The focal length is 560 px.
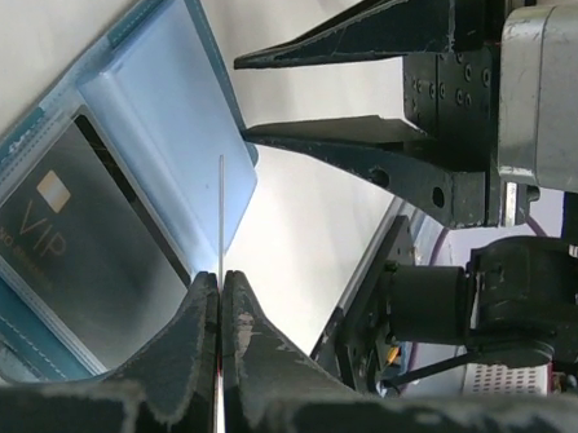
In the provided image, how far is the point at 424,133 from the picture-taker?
9.71 inches

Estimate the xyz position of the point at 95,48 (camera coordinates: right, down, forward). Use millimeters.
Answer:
(-67, -58, 186)

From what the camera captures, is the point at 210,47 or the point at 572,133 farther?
the point at 210,47

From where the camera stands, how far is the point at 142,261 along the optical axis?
0.196 metres

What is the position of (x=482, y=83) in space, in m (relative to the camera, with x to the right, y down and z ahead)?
(0.062, -0.043, 0.188)

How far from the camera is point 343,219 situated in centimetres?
41.6

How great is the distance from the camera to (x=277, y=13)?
324mm

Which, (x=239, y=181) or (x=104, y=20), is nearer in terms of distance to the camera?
(x=104, y=20)

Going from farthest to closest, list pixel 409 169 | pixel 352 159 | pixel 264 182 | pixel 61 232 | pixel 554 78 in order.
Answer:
pixel 264 182, pixel 352 159, pixel 409 169, pixel 61 232, pixel 554 78

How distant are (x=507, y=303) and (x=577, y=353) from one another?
0.055 meters

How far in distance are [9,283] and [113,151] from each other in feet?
0.191

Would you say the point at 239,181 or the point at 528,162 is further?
the point at 239,181

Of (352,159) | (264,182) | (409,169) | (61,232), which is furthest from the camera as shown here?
(264,182)

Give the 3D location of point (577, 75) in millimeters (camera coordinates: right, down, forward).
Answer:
(61, -30, 125)

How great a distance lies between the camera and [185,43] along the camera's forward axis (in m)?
0.216

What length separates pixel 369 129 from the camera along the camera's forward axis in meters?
0.251

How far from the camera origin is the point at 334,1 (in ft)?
1.335

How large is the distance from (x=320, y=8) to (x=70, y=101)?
0.254 meters

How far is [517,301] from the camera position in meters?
0.395

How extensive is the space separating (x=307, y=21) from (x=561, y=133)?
260mm

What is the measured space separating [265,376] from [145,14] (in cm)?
16.7

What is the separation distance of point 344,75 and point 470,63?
0.237 m

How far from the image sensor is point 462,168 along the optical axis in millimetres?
199
